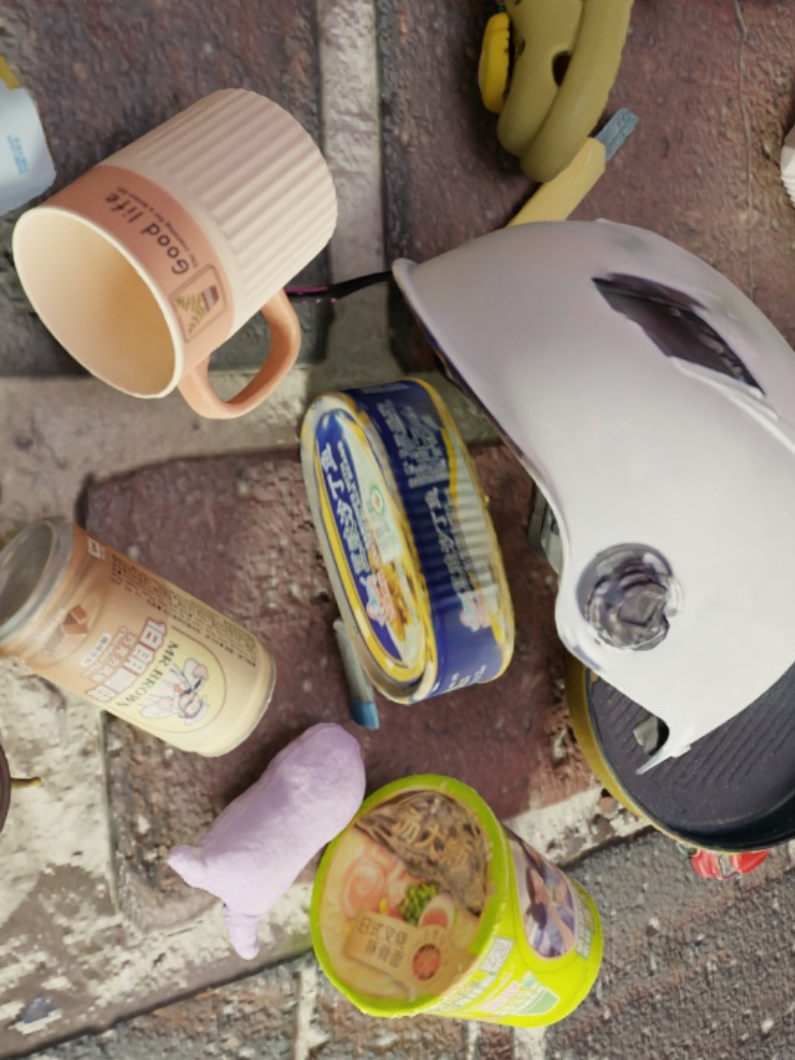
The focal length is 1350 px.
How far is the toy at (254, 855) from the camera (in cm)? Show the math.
Edge pixels: (194, 888), (355, 737)
Real span ≈ 10.2 cm
Apparent span = √((355 − 194)² + (888 − 737)²) = 221 px
Depth = focal length × real span ÷ apparent span = 1350 × 10.2 ÷ 221 = 62.3 cm
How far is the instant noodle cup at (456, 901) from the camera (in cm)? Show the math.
Edge pixels: (308, 914), (599, 914)
Real span ≈ 14.3 cm
Apparent span = 599 − 308 = 291 px
Depth = focal length × real span ÷ apparent span = 1350 × 14.3 ÷ 291 = 66.3 cm
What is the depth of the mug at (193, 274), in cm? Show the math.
Edge pixels: (60, 345), (328, 166)
Real span ≈ 13.0 cm
Apparent span = √((328 − 60)² + (345 − 166)²) = 322 px
Depth = focal length × real span ÷ apparent span = 1350 × 13.0 ÷ 322 = 54.5 cm
